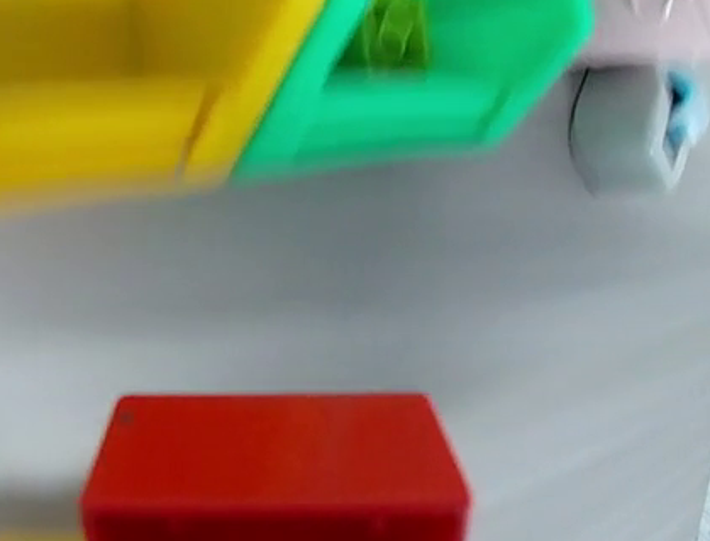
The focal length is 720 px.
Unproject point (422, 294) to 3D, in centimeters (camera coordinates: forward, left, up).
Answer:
(29.7, -2.8, -0.9)

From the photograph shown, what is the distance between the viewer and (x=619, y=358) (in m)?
0.442

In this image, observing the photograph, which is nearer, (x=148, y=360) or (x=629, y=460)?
(x=148, y=360)

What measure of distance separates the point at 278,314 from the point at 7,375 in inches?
3.82

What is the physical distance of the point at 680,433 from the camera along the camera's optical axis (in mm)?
553

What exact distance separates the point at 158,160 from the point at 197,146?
0.010 m

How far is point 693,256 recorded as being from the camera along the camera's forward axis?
522 mm

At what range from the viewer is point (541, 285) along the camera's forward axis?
36.4cm

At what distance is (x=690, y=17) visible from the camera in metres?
0.270

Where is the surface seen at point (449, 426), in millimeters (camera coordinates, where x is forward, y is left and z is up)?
(320, -44, -70)

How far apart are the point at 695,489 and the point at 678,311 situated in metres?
0.224

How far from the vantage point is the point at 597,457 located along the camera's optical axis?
43.8cm

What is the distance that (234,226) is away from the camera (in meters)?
0.231

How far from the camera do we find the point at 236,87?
16.4 centimetres

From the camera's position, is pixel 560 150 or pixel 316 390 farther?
pixel 560 150

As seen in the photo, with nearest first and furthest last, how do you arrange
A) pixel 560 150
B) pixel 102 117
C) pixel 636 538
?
1. pixel 102 117
2. pixel 560 150
3. pixel 636 538

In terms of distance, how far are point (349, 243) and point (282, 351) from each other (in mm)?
49
